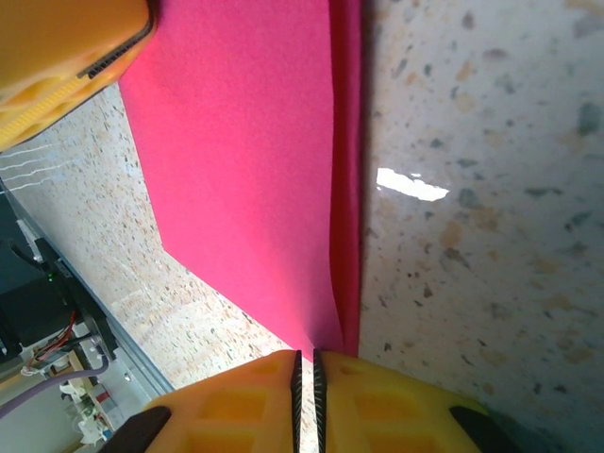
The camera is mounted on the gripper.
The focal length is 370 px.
left or right from the jaws to the pink paper at column 227, row 93: left
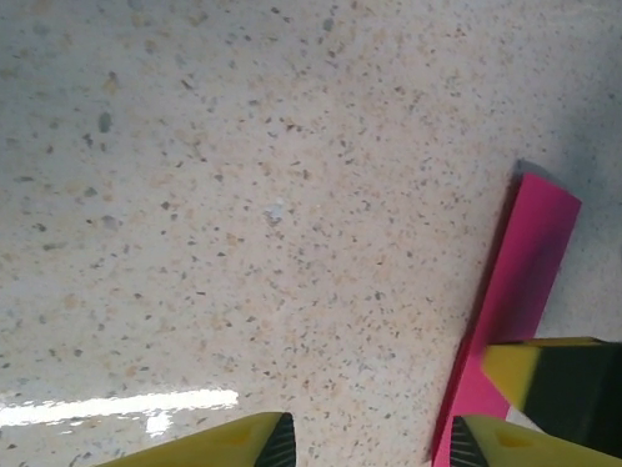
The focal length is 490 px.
left or right from the jaws to the pink paper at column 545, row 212: right
